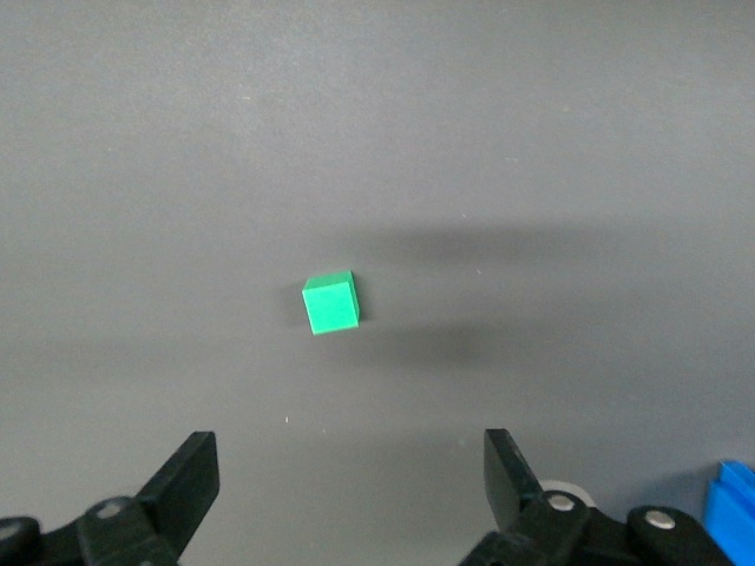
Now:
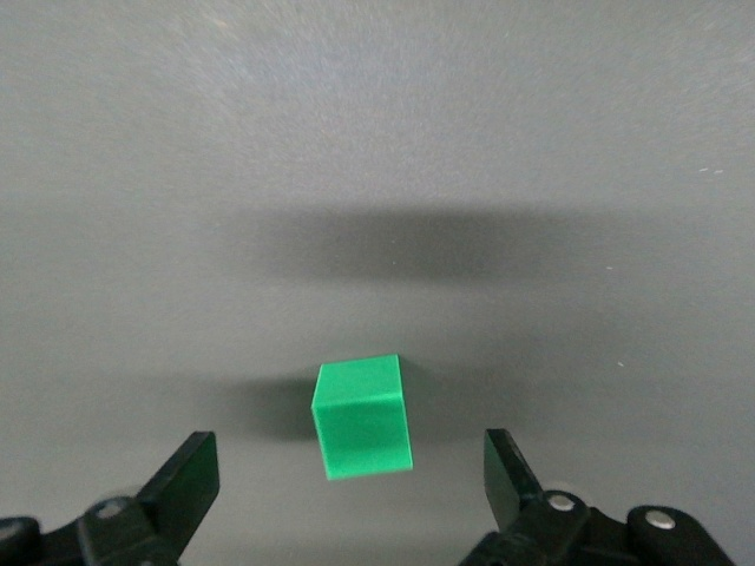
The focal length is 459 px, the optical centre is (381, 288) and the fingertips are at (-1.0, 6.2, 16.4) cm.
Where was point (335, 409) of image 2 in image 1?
[317, 292]
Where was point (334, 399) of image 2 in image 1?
[317, 286]
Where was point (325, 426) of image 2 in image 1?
[311, 302]
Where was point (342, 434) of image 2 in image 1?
[321, 308]
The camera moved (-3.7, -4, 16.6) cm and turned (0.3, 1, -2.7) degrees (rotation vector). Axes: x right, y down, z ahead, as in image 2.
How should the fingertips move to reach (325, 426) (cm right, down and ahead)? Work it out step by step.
In image 1: (311, 302)
Lens distortion: small
Without the rotation = (311, 302) rotated by (-0.3, -1, 2.7) degrees = (302, 301)
Shift in y = 301 - 426 = -125 px
Pixels from centre = 301 - 288 = 13 px
Depth = (focal length · move down - pixels from centre · move ahead) / shift = (459 · (-4) - 13 · 16.6) / (-125) = (-1836 - 215.8) / (-125) = -2051.8 / (-125) = 16.4 cm
Right of the camera = (x - centre x) · depth / focal length = (325 - 381) · 16.4 / 459 = -2.0 cm
Down from the camera = (y - centre y) · depth / focal length = (426 - 288) · 16.4 / 459 = 4.9 cm
From the fingertips = (right, down, depth) - fingertips = (-2.0, 4.9, 16.4) - (-1.0, 6.2, 16.4) = (-1.0, -1.3, 0.0) cm
Would closing now pinch that exact spot? maybe
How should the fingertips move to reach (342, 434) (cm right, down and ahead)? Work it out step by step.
In image 1: (321, 308)
Lens distortion: small
Without the rotation = (321, 308) rotated by (-0.3, -1, 2.7) degrees = (312, 307)
Shift in y = 307 - 434 = -127 px
Pixels from centre = 307 - 288 = 19 px
Depth = (focal length · move down - pixels from centre · move ahead) / shift = (459 · (-4) - 19 · 16.6) / (-127) = (-1836 - 315.4) / (-127) = -2151.4 / (-127) = 16.9 cm
Right of the camera = (x - centre x) · depth / focal length = (342 - 381) · 16.9 / 459 = -1.4 cm
Down from the camera = (y - centre y) · depth / focal length = (434 - 288) · 16.9 / 459 = 5.4 cm
From the fingertips = (right, down, depth) - fingertips = (-1.4, 5.4, 16.9) - (-1.0, 6.2, 16.4) = (-0.4, -0.8, 0.5) cm
Would closing now pinch that exact spot? maybe
